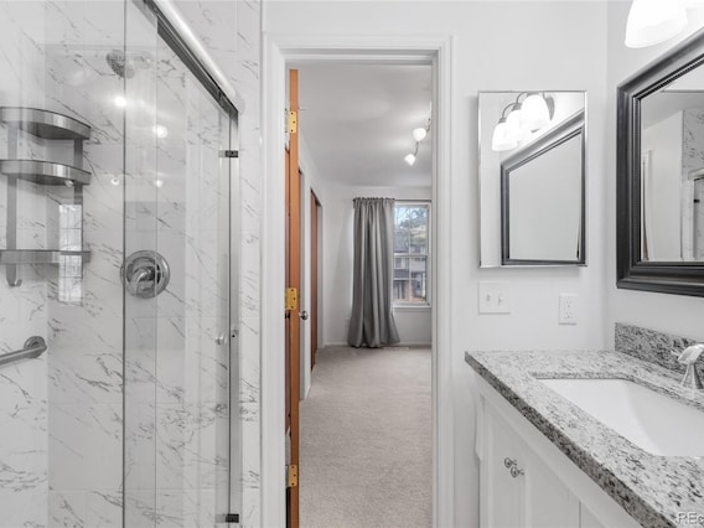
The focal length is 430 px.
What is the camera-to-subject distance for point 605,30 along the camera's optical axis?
1.68m

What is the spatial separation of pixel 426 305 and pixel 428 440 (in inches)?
146

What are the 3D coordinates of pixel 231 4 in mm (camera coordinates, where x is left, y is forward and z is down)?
(469, 1673, -1011)

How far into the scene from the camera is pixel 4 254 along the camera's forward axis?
3.14 feet

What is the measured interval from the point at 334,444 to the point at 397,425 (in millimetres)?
553

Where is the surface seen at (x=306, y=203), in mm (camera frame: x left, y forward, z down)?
(467, 4452, -625)

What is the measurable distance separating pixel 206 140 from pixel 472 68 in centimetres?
107

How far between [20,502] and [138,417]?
288 mm

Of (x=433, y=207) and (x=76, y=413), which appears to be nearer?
(x=76, y=413)

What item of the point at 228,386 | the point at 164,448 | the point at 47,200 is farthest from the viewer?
the point at 228,386

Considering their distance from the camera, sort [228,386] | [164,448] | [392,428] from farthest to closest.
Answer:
[392,428]
[228,386]
[164,448]

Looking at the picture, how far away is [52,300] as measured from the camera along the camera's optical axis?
3.32ft

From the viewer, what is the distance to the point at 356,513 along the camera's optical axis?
6.86 ft

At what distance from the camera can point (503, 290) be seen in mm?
1699

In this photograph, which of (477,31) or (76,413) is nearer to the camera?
(76,413)

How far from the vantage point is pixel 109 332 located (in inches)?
41.5

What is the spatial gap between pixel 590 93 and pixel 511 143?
0.39m

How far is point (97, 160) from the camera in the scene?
1020mm

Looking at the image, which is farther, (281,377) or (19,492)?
(281,377)

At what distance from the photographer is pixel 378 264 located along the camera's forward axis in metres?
6.24

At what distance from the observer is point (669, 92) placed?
1.30 m

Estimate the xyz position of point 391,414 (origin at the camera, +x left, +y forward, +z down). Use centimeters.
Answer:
(-32, 341, 121)

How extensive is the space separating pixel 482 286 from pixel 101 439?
135 centimetres
